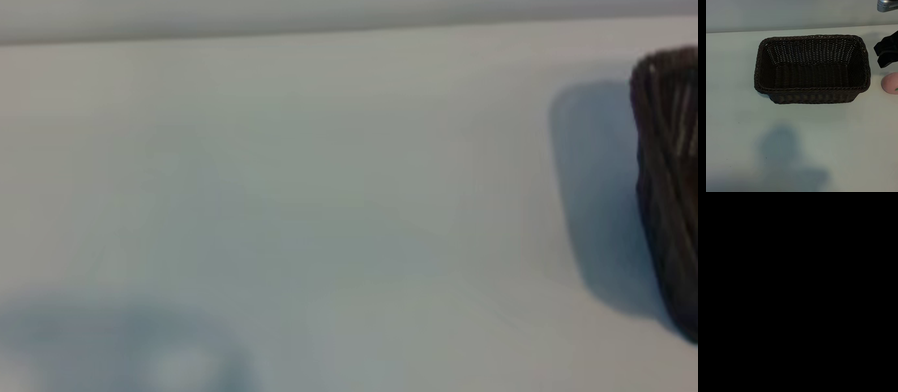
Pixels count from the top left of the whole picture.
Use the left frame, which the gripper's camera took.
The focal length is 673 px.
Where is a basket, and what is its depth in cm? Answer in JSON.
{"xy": [672, 193], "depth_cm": 44.6}
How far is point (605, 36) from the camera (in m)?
0.606
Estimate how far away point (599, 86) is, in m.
0.575
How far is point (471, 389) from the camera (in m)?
0.436
